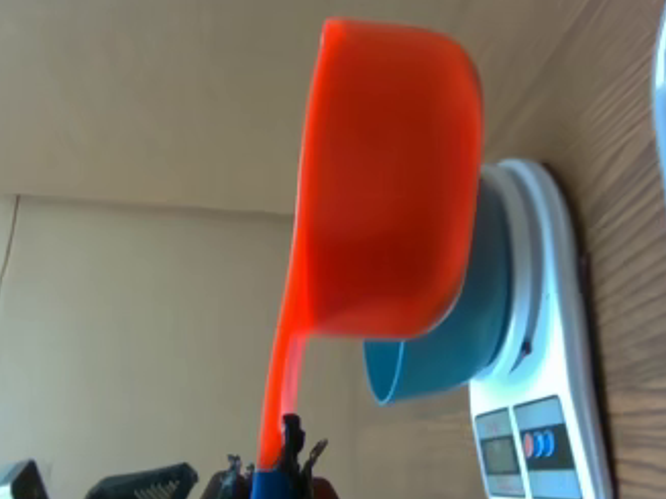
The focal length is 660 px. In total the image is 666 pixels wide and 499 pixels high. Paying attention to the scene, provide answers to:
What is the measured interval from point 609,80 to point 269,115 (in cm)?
53.8

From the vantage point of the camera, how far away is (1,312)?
112.7cm

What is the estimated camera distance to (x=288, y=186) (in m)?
1.083

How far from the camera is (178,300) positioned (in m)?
1.179

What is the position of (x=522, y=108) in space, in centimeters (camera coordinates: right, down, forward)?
(13.4, -10.0, 48.4)

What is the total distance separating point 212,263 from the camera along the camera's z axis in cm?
120.1

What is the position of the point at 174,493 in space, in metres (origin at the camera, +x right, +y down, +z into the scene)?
(-0.121, 0.185, 0.490)

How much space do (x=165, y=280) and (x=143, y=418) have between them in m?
0.247

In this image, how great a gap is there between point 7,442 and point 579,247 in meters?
1.045

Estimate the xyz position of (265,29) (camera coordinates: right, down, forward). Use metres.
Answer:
(-0.069, -0.222, 0.672)

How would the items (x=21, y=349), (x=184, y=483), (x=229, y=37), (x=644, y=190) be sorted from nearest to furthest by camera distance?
(x=644, y=190) < (x=184, y=483) < (x=229, y=37) < (x=21, y=349)

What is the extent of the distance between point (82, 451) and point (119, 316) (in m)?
0.239

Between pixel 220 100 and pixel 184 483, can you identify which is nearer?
pixel 184 483

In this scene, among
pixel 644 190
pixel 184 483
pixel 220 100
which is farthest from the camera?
pixel 220 100

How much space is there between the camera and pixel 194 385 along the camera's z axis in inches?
45.70

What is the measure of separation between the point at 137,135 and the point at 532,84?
599 millimetres

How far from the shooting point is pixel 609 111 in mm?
367

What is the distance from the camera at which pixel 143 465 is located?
111.9 cm

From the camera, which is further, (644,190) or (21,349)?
(21,349)

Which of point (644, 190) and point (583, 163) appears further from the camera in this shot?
point (583, 163)

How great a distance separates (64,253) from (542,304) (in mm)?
983

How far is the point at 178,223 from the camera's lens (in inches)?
47.30

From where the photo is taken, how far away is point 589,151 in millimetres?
387
